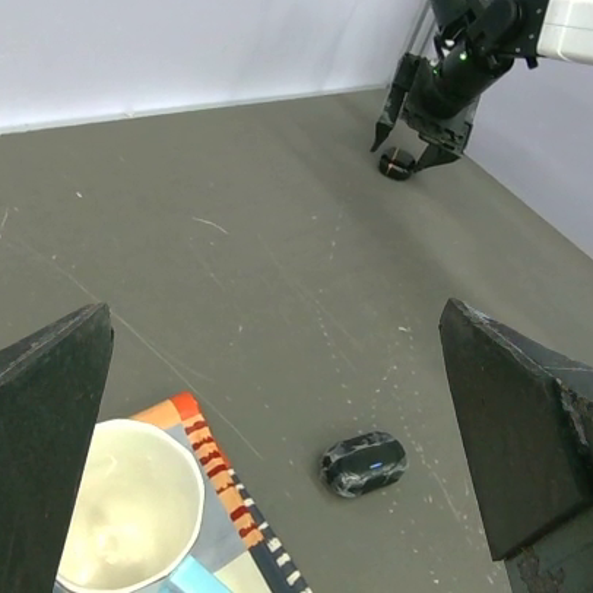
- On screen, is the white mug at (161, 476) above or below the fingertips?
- Below
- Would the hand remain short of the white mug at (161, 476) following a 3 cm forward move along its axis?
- No
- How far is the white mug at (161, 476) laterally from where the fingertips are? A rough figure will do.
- Left: 6 cm
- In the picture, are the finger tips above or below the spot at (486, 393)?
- Above
